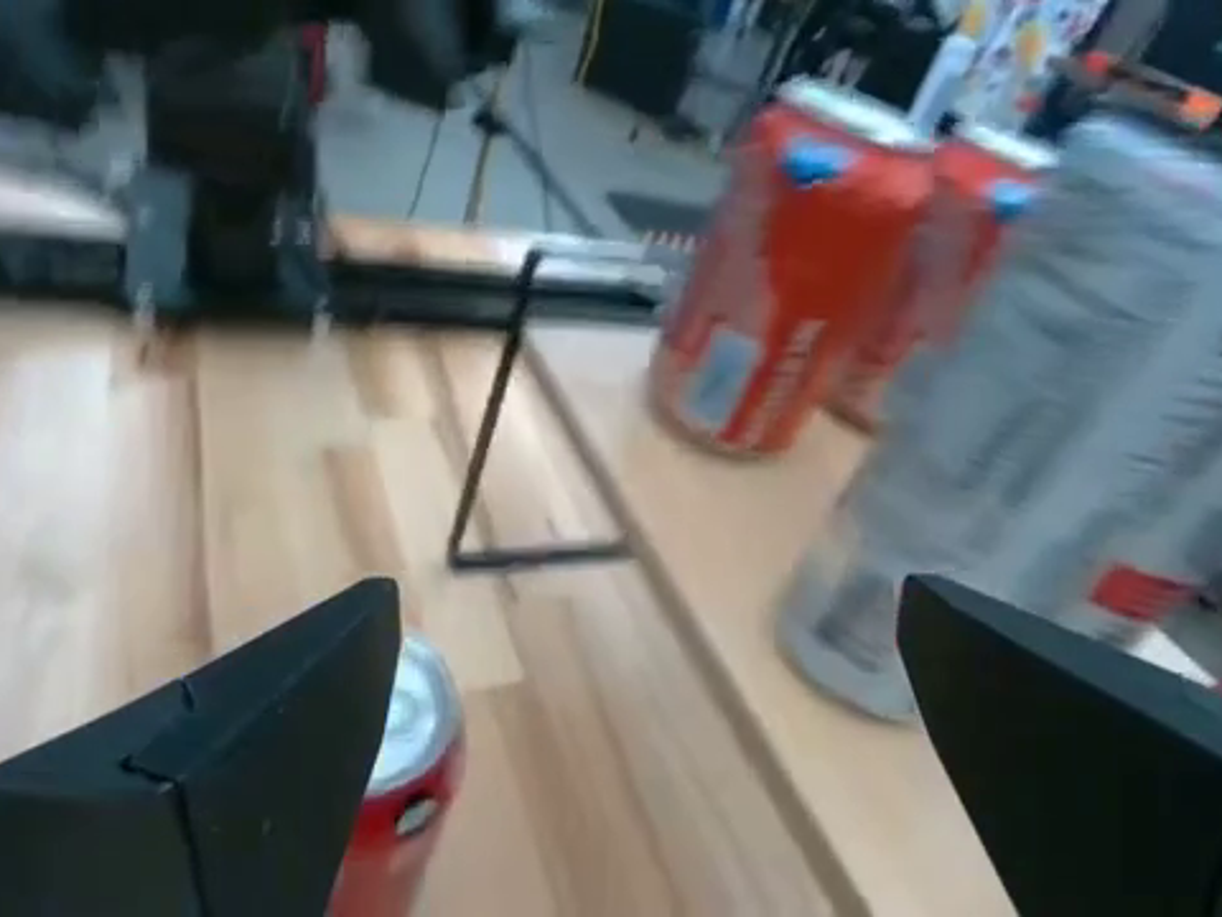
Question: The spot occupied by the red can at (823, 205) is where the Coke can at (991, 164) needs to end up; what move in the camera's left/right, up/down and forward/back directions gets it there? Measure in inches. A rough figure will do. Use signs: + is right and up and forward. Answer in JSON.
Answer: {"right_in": -3, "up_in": -1, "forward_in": -2}

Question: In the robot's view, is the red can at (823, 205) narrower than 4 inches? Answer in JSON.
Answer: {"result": true}

